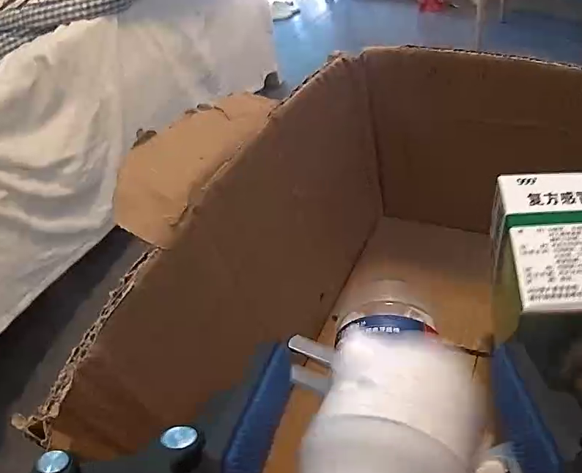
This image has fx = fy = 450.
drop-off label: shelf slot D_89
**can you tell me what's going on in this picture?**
a gripper is reaching into an open cardboard box with a blurry white object between its fingers. there's also a container with a blue label and a white and green carton with chinese writing in the box. behind it you can see draped white cloth and a bluish floor.

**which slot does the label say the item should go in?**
it should go in slot D_89.

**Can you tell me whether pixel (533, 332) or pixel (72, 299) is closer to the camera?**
pixel (533, 332)

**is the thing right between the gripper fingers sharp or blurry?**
blurry, looks like motion blur

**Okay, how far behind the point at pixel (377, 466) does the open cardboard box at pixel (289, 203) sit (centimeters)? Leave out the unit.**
16.5

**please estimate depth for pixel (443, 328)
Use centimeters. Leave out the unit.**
27.6

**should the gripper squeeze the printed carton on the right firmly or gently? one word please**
gently

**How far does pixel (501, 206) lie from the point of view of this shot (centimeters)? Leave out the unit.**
18.1

